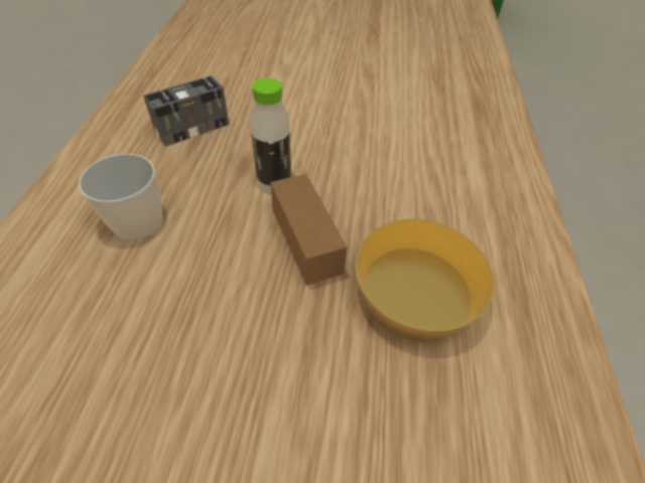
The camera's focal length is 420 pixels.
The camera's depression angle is 50°.
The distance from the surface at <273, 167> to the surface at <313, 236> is 0.12 m.
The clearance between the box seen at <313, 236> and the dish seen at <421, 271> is 0.01 m.
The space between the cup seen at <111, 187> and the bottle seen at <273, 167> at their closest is 0.11 m.
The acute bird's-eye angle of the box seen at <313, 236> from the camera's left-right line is 68°.
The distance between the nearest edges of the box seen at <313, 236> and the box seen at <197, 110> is 0.18 m.
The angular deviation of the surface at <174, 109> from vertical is 0°.
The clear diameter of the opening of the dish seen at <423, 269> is 0.13 m.
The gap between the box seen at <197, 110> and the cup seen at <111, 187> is 0.10 m.
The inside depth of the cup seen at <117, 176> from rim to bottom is 0.06 m.
